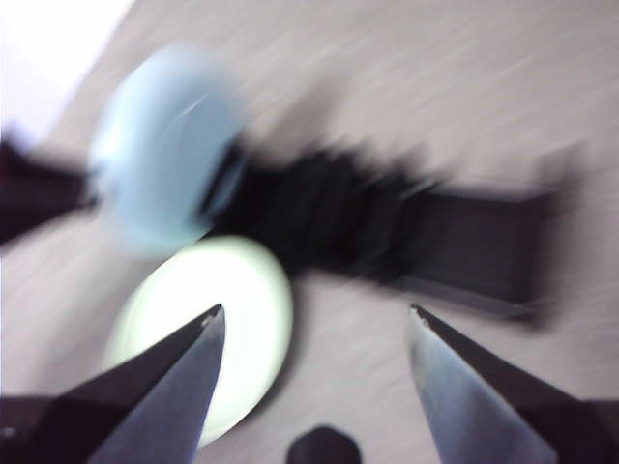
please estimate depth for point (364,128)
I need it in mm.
481 mm
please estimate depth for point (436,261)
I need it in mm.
374 mm
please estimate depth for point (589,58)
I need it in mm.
406 mm
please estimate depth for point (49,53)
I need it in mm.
812 mm
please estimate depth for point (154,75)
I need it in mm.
338 mm
